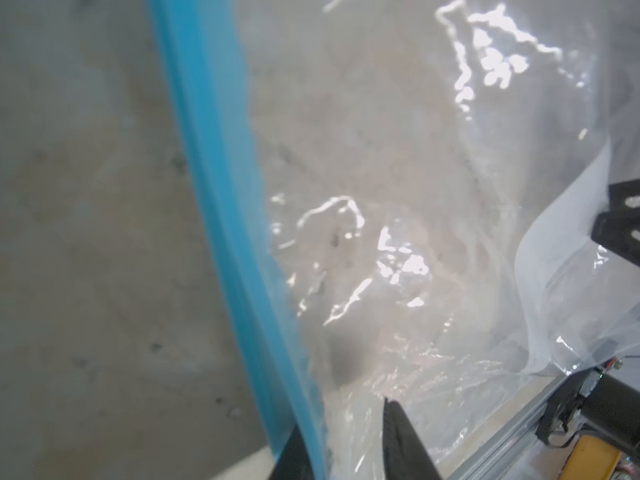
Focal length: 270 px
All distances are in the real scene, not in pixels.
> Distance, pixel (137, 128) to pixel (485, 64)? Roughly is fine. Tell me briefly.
About 9 cm.
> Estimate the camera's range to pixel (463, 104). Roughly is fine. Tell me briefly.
Depth: 8 cm.
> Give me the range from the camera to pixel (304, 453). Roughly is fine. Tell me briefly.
7 cm, roughly.
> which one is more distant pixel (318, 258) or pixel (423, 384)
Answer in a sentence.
Pixel (423, 384) is more distant.
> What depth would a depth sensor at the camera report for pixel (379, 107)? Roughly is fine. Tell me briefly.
Depth: 7 cm.
